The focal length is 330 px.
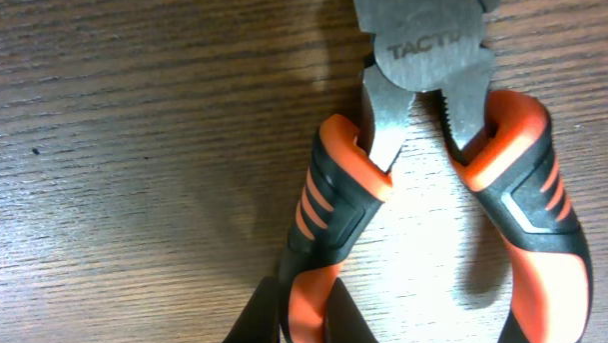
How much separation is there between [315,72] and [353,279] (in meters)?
0.064

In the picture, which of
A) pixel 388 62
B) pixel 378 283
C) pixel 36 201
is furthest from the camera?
pixel 378 283

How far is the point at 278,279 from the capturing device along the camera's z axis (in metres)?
0.086

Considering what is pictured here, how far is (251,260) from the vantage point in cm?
9.3

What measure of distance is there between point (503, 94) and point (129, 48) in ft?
0.245

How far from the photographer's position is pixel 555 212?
6.5cm

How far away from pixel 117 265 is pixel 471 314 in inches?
4.58

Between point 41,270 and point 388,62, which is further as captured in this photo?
point 41,270

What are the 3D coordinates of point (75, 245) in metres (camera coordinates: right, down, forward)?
(-0.063, 0.020, 0.088)

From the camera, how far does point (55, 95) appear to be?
2.61 inches

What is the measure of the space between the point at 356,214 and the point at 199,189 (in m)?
0.039

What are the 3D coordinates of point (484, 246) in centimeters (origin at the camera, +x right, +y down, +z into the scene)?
(5.3, 2.2, 9.4)

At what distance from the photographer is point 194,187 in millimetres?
79

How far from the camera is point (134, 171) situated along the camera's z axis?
76 millimetres

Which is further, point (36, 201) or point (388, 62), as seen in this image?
point (36, 201)

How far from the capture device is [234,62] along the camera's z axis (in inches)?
2.51

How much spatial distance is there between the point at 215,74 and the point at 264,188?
0.029 meters

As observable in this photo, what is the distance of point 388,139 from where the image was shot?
0.211 feet

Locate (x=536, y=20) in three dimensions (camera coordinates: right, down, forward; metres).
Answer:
(0.045, -0.029, 0.062)

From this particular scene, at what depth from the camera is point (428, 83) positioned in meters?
0.060

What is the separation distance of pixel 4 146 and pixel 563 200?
12.0 cm

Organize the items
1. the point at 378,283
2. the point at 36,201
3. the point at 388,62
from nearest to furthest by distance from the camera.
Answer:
the point at 388,62 → the point at 36,201 → the point at 378,283

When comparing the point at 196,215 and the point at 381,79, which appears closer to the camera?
the point at 381,79
